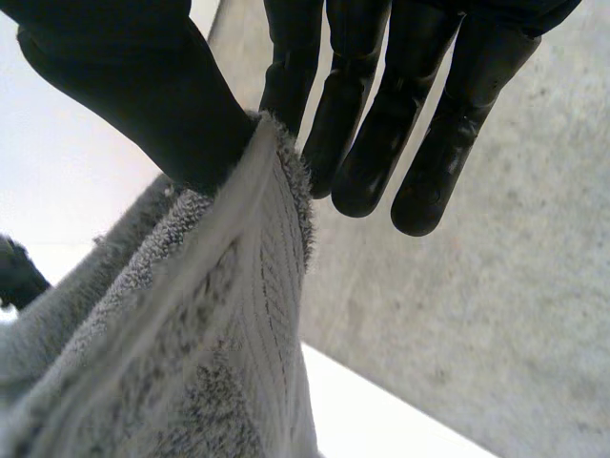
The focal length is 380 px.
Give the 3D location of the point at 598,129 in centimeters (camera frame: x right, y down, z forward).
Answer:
(45.5, -14.8, 57.1)

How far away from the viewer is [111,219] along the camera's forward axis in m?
0.89

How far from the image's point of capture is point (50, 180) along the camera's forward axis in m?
0.74

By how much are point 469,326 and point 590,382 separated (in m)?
0.18

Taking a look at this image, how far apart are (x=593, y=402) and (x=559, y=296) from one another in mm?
157

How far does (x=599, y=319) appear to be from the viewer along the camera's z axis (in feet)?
1.81

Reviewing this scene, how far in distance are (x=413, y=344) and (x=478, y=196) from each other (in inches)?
11.23

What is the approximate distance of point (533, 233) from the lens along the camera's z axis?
1.965 ft

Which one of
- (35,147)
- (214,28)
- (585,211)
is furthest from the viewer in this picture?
(214,28)

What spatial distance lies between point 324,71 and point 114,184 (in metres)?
0.54

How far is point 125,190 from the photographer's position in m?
0.90

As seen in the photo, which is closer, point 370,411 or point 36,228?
point 370,411

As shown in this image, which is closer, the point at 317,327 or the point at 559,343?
the point at 559,343

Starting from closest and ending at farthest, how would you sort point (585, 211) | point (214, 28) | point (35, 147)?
point (585, 211) → point (35, 147) → point (214, 28)

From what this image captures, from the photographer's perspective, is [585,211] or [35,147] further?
[35,147]

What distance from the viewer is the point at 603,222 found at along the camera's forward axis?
1.834ft

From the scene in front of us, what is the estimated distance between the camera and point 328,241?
76.1cm

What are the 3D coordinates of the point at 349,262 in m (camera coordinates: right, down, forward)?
(0.093, 0.072, 0.737)

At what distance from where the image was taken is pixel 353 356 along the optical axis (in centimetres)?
71.9

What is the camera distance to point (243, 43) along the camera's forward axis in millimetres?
898

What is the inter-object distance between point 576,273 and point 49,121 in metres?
0.94

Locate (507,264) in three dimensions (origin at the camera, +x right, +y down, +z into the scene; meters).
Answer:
(0.338, 0.064, 0.612)

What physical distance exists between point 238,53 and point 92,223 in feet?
1.72
